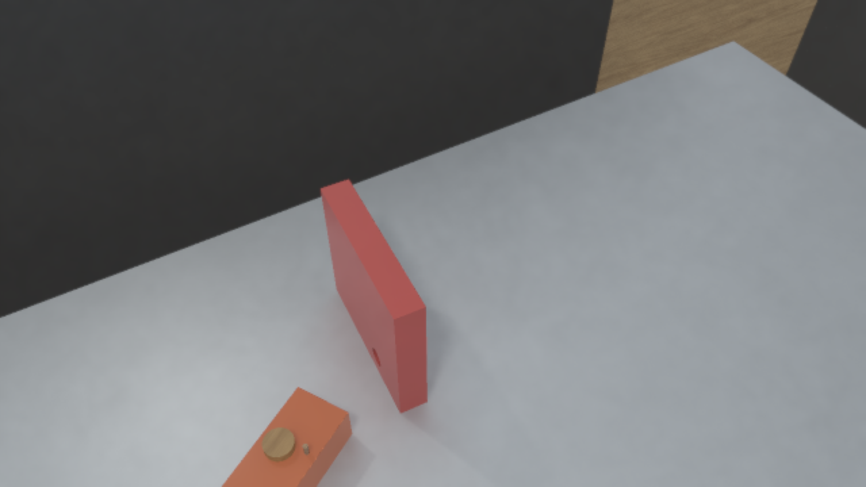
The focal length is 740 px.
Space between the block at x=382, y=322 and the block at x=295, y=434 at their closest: 5 cm
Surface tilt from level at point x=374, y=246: 0°
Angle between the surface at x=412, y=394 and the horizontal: 90°
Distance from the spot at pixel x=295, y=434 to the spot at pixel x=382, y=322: 13 cm
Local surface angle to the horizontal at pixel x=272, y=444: 0°
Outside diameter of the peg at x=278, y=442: 3 cm
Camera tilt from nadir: 42°
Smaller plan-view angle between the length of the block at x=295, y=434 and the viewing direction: 29°
